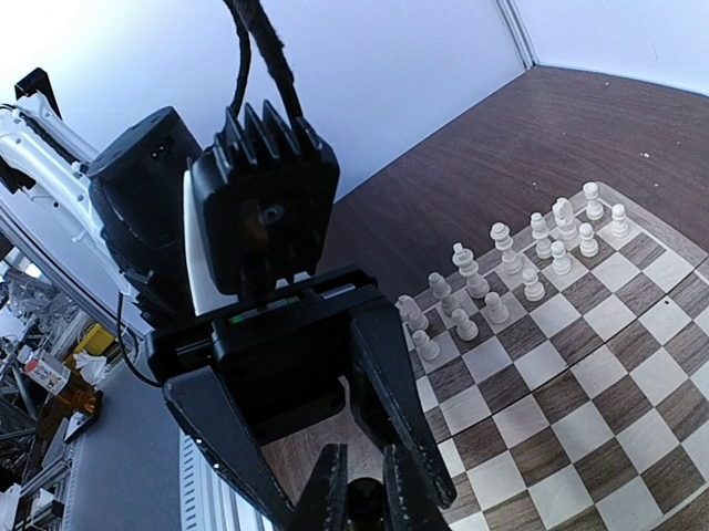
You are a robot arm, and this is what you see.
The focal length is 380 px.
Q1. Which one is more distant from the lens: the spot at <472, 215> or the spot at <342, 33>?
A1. The spot at <342, 33>

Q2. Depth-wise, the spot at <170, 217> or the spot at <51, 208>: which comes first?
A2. The spot at <170, 217>

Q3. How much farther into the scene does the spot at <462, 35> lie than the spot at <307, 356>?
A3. About 464 millimetres

